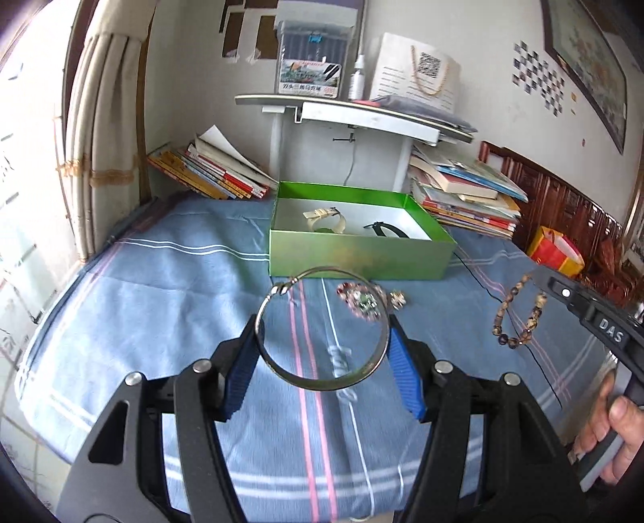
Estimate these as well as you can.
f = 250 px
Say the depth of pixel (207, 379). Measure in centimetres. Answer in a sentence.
It's about 6.5 centimetres away.
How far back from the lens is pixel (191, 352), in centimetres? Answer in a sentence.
It's about 21.7 centimetres away.
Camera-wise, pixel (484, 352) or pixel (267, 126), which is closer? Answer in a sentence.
Pixel (484, 352) is nearer.
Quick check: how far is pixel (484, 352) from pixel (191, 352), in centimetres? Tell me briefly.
Roughly 35.0 centimetres in a straight line.
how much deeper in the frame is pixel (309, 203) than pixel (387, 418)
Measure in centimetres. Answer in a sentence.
It's 30.0 centimetres farther away.
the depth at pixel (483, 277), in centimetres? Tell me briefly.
Close to 40.1 centimetres.
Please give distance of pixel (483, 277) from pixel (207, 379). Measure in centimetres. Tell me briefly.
48.2 centimetres or so.
